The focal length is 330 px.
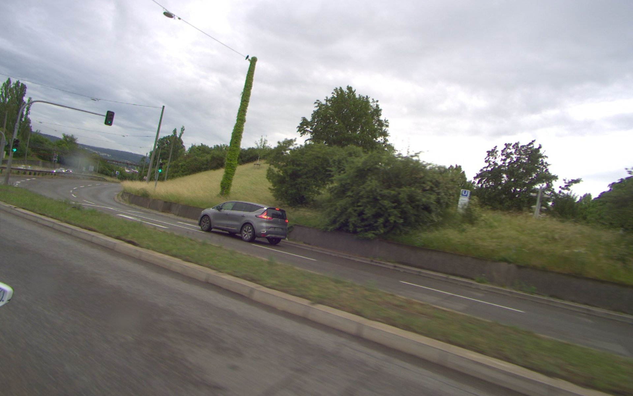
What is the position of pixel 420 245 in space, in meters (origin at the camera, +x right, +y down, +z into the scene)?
(4.24, 1.53, 13.43)

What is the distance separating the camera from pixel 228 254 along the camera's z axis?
300 inches

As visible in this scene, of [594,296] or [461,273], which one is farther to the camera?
[461,273]

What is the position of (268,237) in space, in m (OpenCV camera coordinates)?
(-2.00, 1.18, 13.11)

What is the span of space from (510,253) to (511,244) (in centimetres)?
75

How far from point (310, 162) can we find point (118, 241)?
39.6ft

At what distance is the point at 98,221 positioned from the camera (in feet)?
33.4

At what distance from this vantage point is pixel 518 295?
1058 centimetres

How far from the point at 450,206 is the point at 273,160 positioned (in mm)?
10145

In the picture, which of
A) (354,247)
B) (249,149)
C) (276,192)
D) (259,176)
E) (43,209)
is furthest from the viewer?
(249,149)

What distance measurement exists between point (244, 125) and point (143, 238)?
16864 millimetres

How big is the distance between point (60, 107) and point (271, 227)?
1961 centimetres

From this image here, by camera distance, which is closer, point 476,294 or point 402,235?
point 476,294

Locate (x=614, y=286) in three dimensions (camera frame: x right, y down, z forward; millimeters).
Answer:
(9024, 2326, 9908)

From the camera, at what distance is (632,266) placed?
1033 cm

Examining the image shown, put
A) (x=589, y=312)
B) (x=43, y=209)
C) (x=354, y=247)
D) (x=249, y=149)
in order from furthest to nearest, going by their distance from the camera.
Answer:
(x=249, y=149)
(x=354, y=247)
(x=43, y=209)
(x=589, y=312)

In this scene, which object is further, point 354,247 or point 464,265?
point 354,247

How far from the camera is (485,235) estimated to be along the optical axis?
527 inches

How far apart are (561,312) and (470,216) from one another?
6.72 m

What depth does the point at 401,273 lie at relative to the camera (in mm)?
12009

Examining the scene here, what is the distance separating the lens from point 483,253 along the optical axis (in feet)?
40.2

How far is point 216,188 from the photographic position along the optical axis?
27.9 meters

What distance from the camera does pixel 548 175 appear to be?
4087 cm
